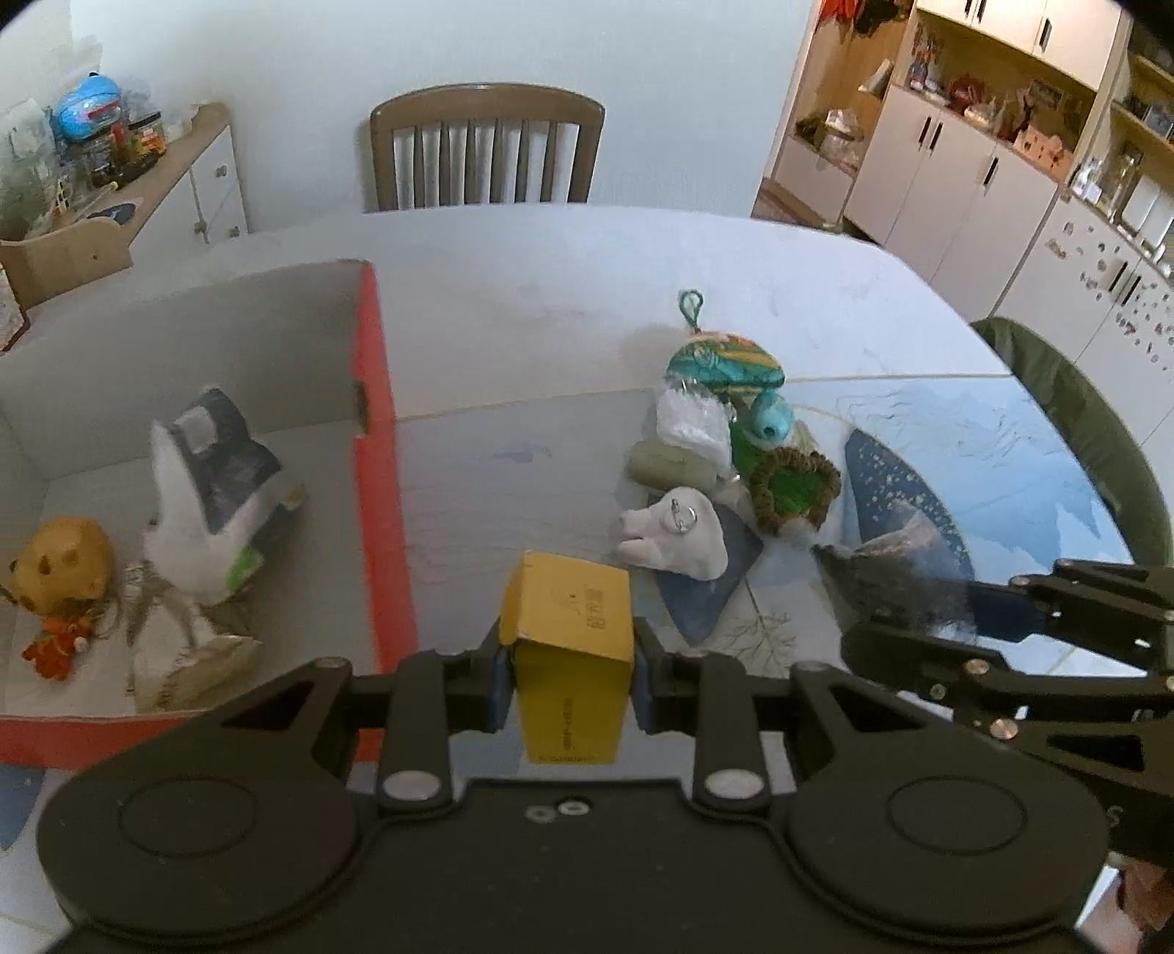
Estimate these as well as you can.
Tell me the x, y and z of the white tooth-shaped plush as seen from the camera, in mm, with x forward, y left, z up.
(269, -51, -15)

